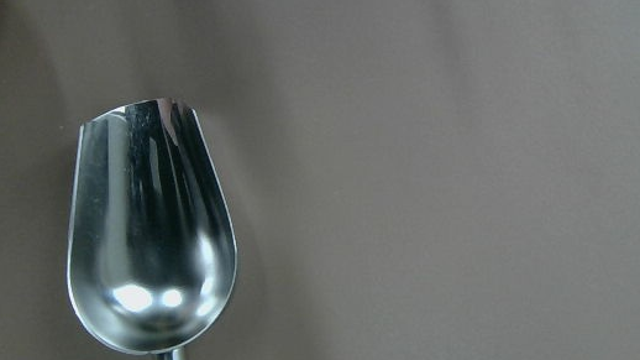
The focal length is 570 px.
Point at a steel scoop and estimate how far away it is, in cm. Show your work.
Pixel: (152, 248)
Edge pixels: (67, 270), (233, 279)
Apparent size = sqrt((233 - 67)**2 + (279 - 270)**2) = 166 px
Real size ~ 9.6 cm
Distance = focal length * real size / apparent size = 570 * 9.6 / 166 = 33.0 cm
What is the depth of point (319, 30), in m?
0.362
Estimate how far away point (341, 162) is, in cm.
36.5
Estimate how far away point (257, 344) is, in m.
0.369
